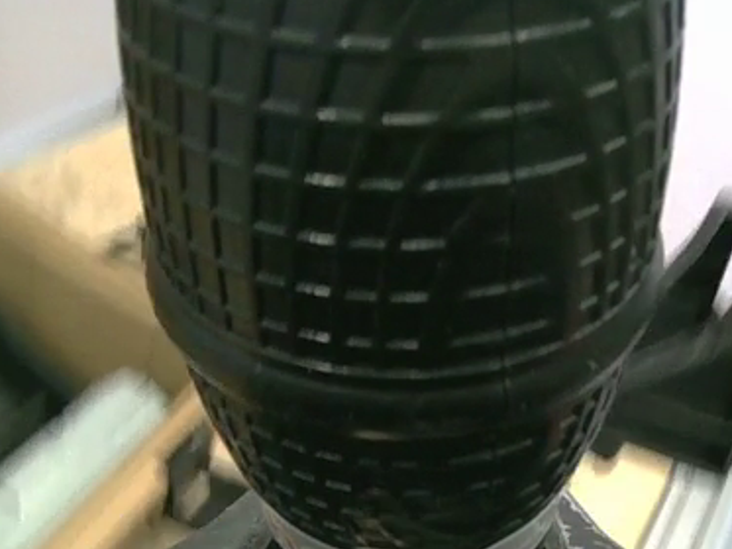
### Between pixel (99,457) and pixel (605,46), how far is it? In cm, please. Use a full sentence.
The straight-line distance between pixel (605,46) and pixel (99,457) is 49.3 centimetres.

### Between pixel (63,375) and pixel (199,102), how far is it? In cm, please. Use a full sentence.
The straight-line distance between pixel (199,102) and pixel (63,375) is 62.4 centimetres.

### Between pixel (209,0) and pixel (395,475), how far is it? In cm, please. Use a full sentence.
The straight-line distance between pixel (395,475) and pixel (209,0) is 4.2 centimetres.

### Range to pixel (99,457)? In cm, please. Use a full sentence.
The distance between the lens and pixel (99,457) is 50.6 centimetres.

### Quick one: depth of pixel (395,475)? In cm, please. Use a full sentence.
The camera is separated from pixel (395,475) by 7.6 centimetres.

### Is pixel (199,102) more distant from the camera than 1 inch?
Yes

